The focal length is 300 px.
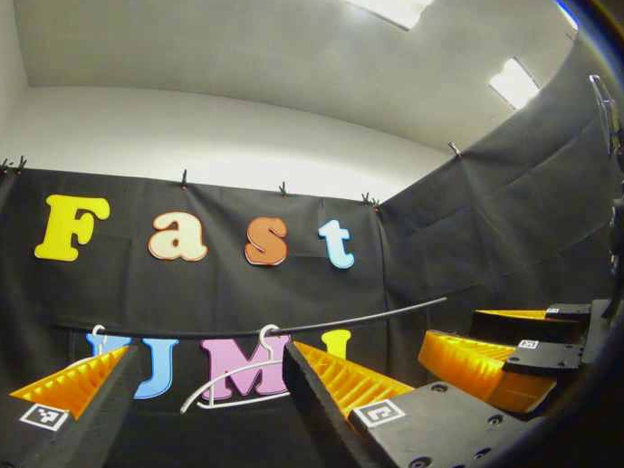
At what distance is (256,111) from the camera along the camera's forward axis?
2.472m

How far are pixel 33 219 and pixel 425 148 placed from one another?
12.630 ft

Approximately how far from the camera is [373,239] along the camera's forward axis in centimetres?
162.1

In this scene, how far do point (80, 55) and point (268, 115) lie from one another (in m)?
1.930

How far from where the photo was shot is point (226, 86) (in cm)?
230.9

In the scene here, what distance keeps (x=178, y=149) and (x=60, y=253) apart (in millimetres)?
1461

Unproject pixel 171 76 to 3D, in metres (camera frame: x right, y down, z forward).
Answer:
(-1.162, -1.652, 2.044)

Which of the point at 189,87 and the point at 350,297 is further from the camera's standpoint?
the point at 189,87

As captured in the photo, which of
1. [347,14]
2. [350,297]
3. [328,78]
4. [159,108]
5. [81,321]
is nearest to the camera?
[81,321]

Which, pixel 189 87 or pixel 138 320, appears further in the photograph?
pixel 189 87

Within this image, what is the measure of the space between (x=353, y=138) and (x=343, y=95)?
498 millimetres

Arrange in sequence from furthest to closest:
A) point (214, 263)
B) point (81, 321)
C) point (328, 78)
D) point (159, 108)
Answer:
point (328, 78), point (159, 108), point (214, 263), point (81, 321)

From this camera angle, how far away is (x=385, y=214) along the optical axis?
1.724 m

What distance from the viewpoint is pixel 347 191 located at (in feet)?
6.031

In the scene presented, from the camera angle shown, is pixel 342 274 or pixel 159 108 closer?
pixel 342 274

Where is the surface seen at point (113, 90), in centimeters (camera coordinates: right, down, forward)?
(-176.1, -156.9, 193.8)

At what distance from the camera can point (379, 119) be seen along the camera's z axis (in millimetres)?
2961

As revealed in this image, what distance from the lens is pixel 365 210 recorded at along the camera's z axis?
1.734 metres

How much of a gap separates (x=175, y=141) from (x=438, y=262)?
2.040 meters

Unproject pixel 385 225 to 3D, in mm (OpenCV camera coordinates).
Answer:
(438, -46, 1679)

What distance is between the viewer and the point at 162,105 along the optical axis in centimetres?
209.1

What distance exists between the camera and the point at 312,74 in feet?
7.444

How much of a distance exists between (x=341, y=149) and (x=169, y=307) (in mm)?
2254
